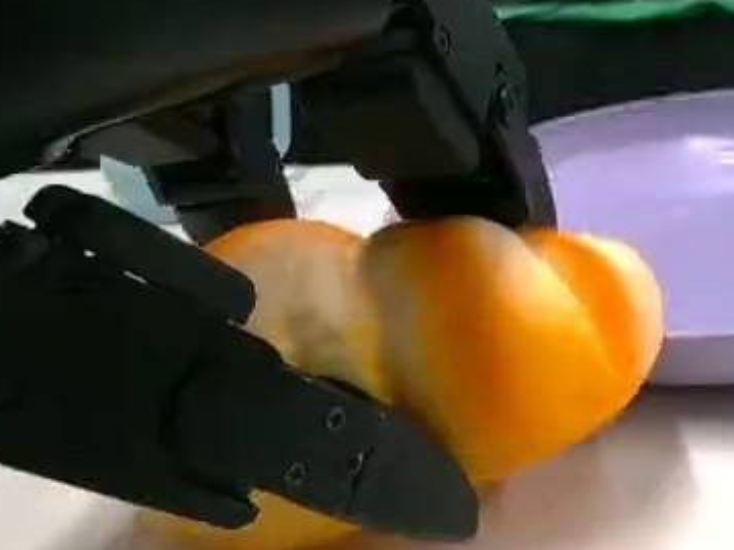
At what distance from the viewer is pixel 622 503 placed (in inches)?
5.99

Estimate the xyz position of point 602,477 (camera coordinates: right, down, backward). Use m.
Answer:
(0.047, 0.041, -0.161)

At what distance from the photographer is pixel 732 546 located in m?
0.14

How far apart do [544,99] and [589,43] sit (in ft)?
0.23

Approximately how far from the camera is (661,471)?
162 mm

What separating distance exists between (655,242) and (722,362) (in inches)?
5.03

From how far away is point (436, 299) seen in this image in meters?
0.14

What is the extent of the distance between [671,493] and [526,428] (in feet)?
0.13

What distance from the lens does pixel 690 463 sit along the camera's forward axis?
16.3 cm

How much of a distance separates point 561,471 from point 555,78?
69.7 cm

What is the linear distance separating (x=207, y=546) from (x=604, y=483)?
77mm

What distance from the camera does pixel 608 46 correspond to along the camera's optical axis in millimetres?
785

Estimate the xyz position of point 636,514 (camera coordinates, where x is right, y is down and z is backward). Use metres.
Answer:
(0.050, 0.045, -0.149)

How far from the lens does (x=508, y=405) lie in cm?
13.4

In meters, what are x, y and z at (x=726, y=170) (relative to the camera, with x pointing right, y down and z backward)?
(0.146, -0.043, -0.320)

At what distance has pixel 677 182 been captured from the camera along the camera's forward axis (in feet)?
1.06

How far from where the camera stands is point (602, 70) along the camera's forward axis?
0.79 metres
